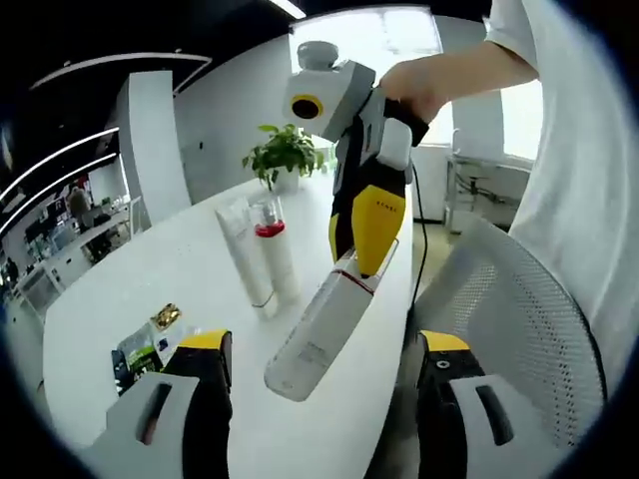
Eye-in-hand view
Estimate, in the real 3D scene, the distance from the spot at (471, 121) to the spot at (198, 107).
149 inches
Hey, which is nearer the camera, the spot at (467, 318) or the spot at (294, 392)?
The spot at (294, 392)
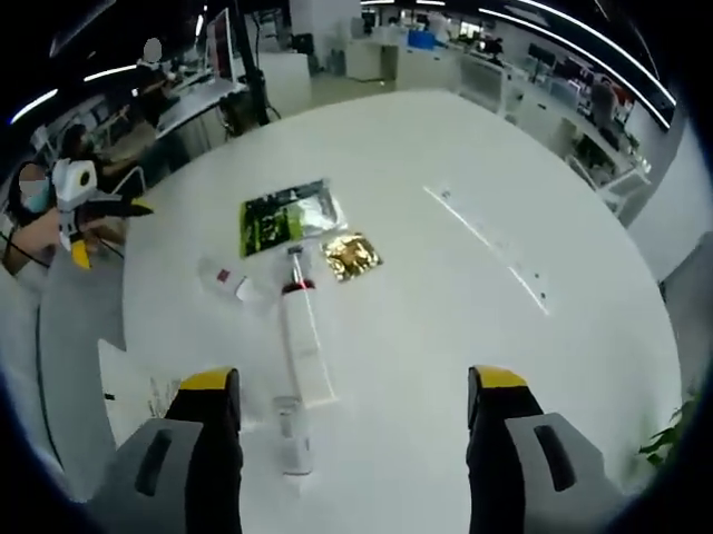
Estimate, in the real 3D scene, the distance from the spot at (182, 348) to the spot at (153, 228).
11 inches
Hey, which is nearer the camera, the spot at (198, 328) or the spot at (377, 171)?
The spot at (198, 328)
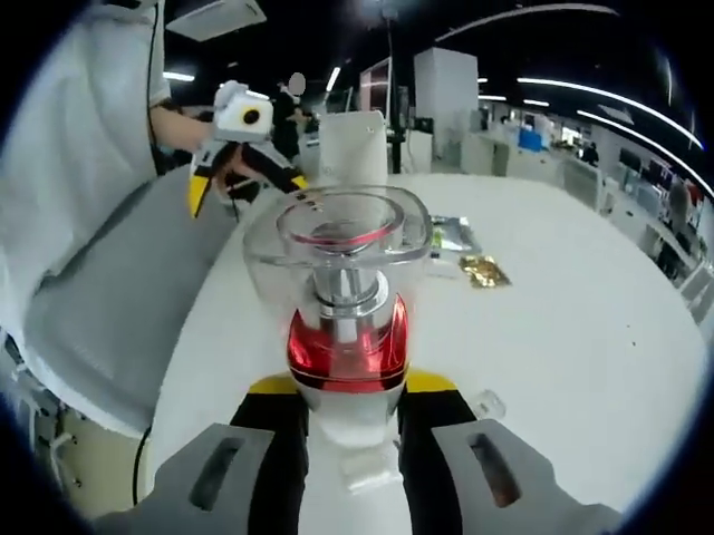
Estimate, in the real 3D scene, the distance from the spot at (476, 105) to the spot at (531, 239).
185 inches
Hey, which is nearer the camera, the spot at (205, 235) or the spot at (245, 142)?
The spot at (245, 142)
